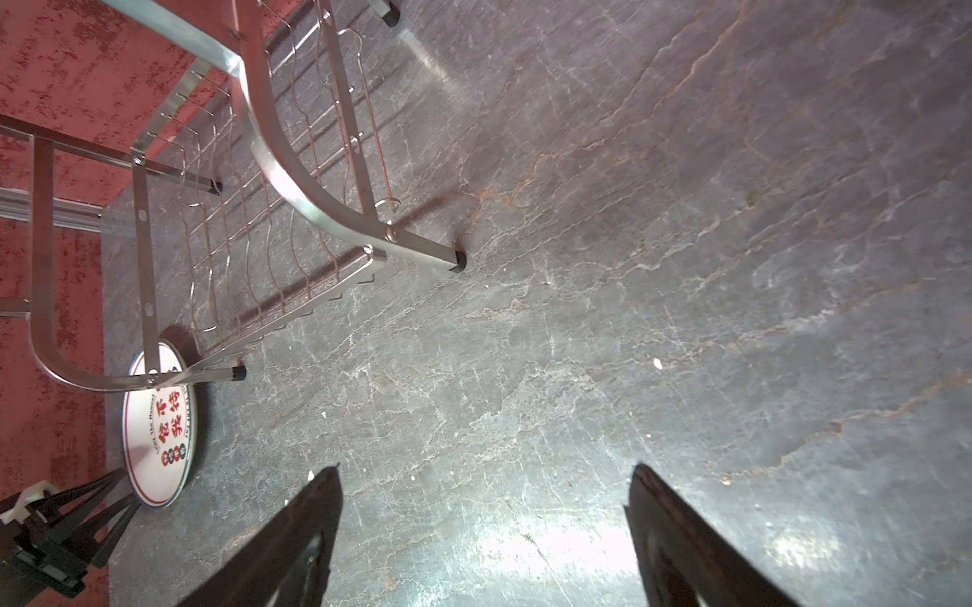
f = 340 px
the steel dish rack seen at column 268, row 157 offset from fingertips along pointing direction: 0.094 m.
planar gripper move to the steel dish rack: Left: 0.093 m, then up: 0.073 m.
